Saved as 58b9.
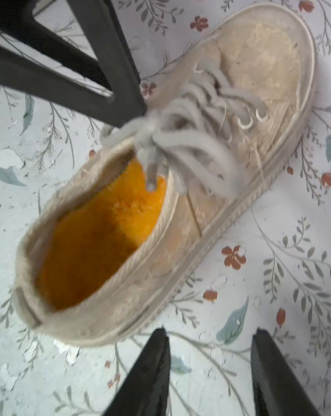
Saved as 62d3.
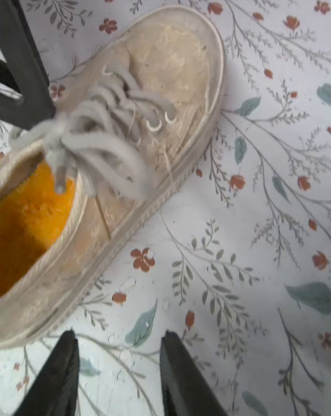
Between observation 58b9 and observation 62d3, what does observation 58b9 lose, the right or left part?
right
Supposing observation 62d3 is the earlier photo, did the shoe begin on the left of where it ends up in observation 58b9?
yes
